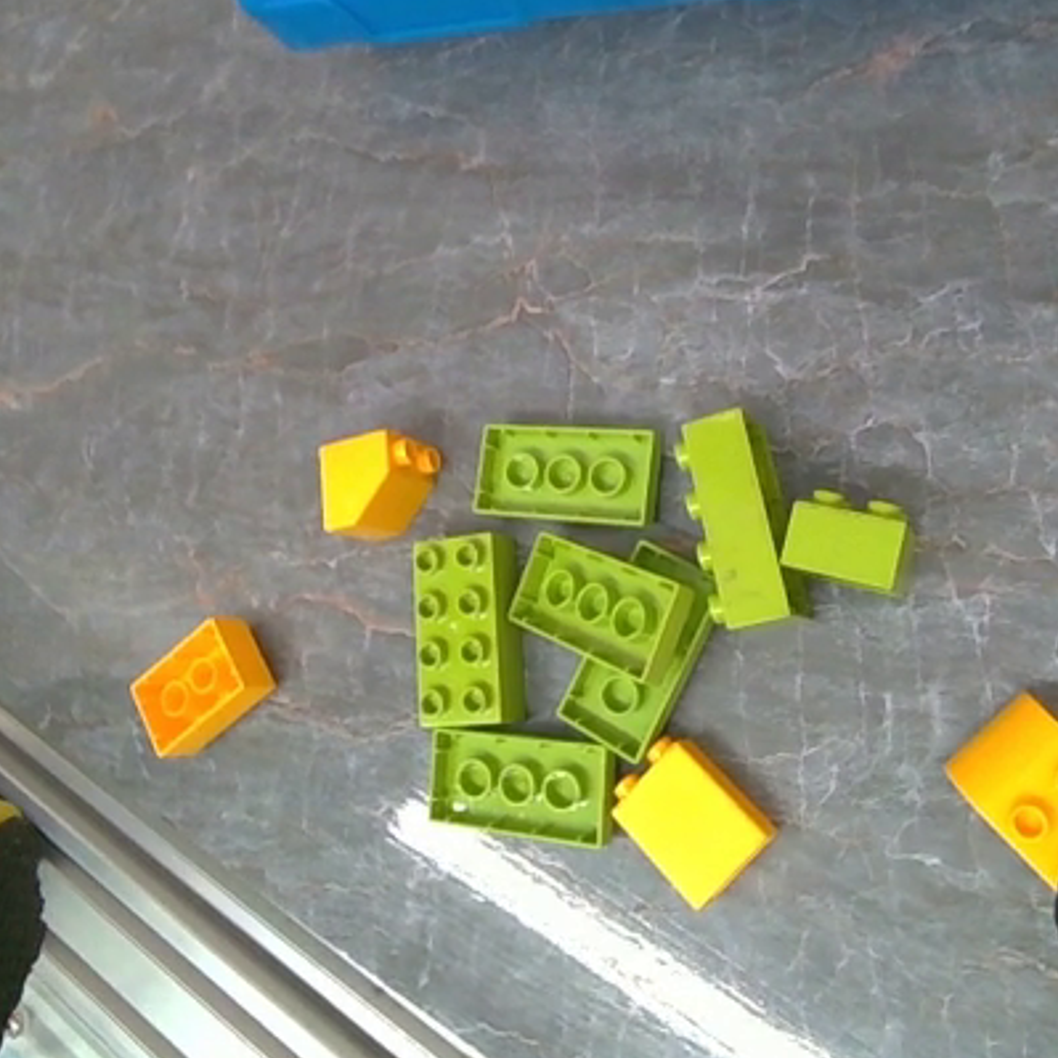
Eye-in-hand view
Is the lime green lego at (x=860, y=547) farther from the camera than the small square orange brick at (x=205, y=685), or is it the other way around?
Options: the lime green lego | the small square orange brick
the small square orange brick

